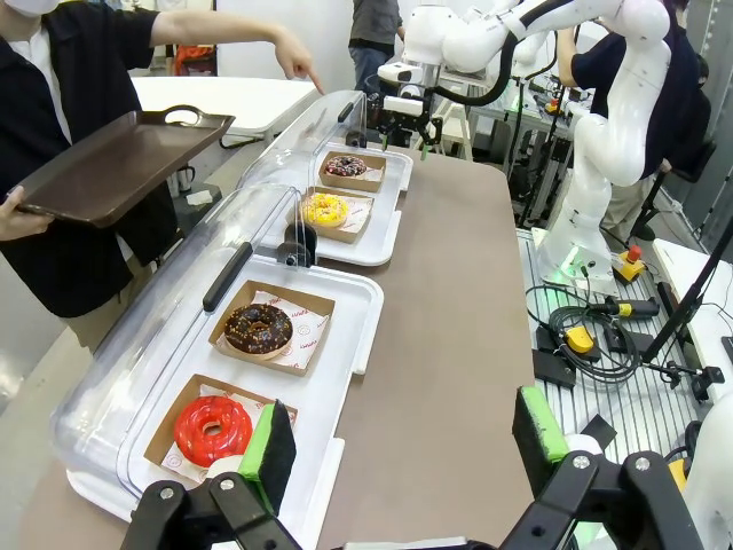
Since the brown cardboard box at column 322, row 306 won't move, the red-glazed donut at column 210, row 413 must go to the right in the image to meet it.
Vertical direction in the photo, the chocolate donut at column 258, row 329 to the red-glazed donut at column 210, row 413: down.
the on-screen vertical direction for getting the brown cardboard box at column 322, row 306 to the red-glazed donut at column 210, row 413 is down
